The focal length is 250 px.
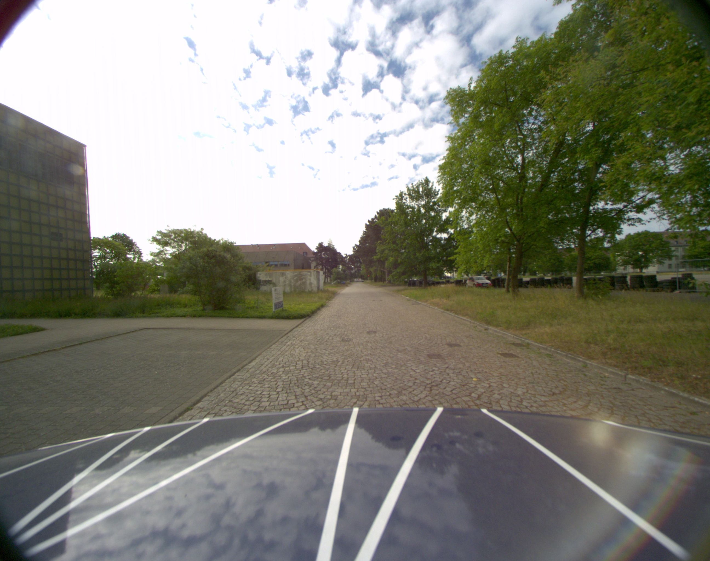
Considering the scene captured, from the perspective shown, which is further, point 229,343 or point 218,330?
point 218,330

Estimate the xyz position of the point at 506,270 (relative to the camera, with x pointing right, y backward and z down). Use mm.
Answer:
(10625, -17662, -905)

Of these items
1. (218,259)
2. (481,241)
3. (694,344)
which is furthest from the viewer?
(218,259)

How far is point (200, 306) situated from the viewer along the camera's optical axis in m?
13.6

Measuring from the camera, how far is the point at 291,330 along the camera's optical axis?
8722 millimetres

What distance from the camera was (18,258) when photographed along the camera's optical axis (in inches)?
489

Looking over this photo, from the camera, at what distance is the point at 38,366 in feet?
16.4

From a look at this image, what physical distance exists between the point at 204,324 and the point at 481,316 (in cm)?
1031

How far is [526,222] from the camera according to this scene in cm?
884

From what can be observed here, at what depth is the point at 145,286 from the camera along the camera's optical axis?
12606 millimetres

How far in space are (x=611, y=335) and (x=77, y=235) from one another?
2480 cm

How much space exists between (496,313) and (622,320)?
3393mm

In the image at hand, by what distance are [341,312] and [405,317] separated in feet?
11.7

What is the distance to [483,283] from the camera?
2688 centimetres

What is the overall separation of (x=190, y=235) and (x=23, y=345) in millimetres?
19288

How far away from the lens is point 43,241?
530 inches

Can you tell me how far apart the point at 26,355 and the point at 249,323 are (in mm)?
5309

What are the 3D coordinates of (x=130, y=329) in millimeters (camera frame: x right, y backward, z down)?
(-7610, -8405, 1568)

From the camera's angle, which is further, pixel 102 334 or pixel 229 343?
pixel 102 334

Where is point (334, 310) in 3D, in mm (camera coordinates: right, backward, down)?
(-1246, -14187, 1548)

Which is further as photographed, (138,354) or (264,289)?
(264,289)

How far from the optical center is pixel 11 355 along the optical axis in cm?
563

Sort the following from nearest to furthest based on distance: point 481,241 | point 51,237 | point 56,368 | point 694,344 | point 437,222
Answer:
point 694,344 → point 56,368 → point 481,241 → point 51,237 → point 437,222
